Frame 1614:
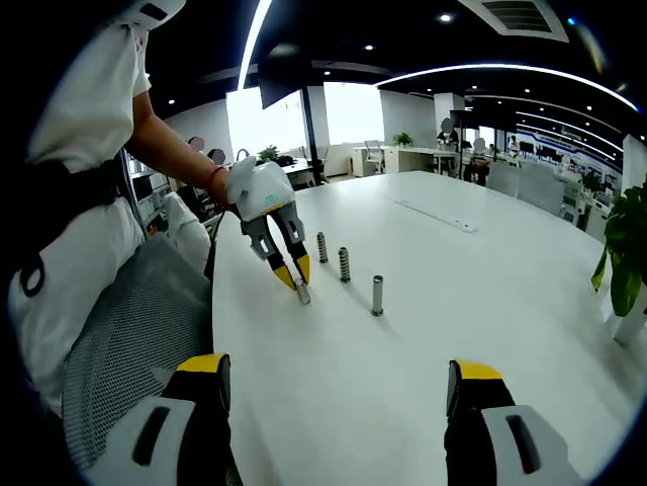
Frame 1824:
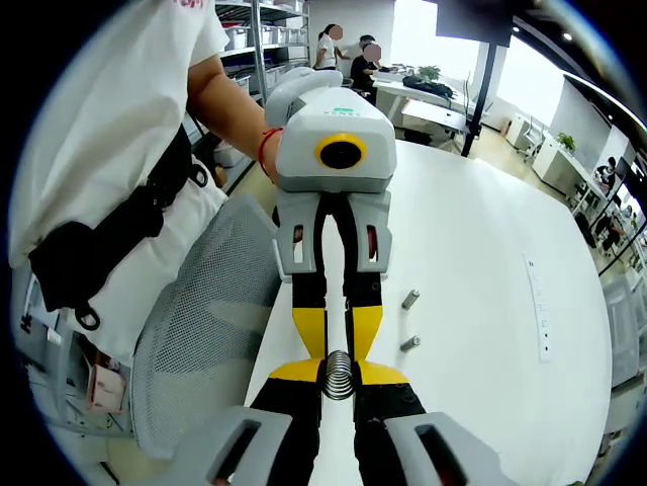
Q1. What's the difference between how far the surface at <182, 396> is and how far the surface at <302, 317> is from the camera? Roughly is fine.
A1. 64 millimeters

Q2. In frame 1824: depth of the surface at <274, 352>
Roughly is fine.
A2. 310 millimeters

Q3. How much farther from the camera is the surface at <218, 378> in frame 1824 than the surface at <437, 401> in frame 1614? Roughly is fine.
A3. 103 millimeters

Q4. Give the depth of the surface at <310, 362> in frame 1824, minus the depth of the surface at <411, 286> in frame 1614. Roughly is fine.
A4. -222 millimeters

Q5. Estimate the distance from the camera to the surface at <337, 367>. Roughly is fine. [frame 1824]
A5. 104 millimeters

